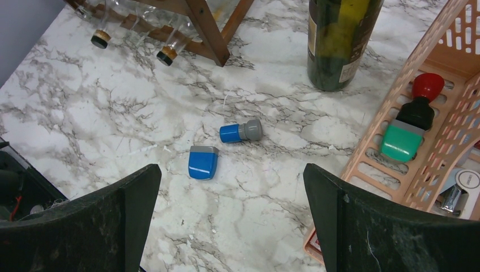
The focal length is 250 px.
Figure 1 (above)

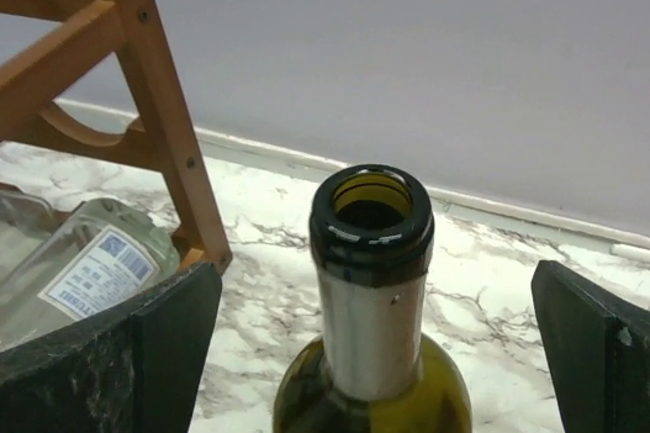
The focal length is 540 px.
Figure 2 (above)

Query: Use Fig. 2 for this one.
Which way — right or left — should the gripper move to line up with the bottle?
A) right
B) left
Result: B
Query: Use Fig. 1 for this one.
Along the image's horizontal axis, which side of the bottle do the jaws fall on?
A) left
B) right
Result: A
